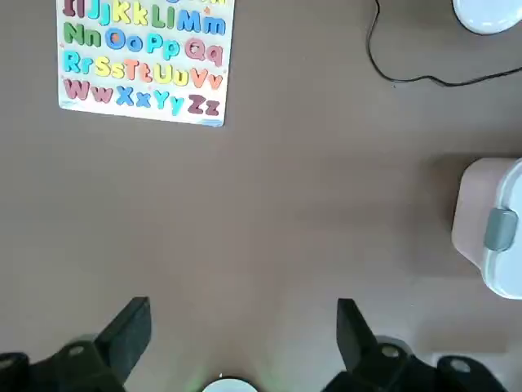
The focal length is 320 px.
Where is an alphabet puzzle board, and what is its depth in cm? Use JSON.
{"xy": [148, 59], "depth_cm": 55.2}
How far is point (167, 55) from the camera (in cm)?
55.1
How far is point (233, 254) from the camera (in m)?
0.644
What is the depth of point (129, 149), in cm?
59.1
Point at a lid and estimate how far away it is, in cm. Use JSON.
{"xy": [502, 238], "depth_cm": 47.4}
